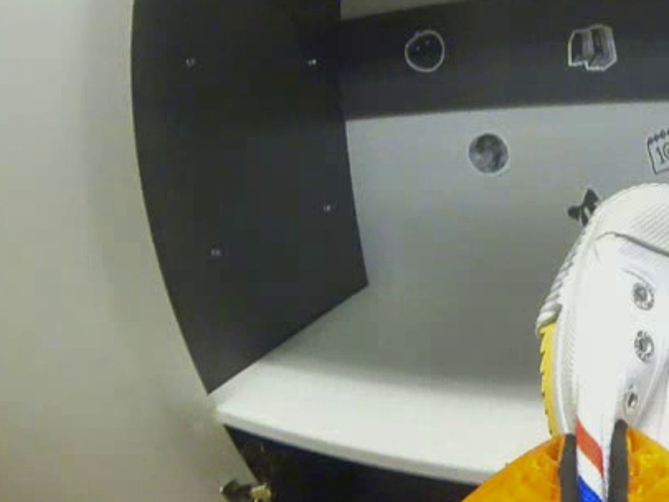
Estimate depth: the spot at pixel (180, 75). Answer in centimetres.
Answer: 35.6 centimetres
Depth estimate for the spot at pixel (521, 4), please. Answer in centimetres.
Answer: 40.0 centimetres
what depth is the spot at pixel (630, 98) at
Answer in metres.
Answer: 0.373 metres
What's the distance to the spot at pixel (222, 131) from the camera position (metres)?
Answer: 0.401 metres
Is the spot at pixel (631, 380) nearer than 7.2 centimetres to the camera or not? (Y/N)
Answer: N
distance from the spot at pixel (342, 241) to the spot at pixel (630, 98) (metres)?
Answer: 0.324 metres
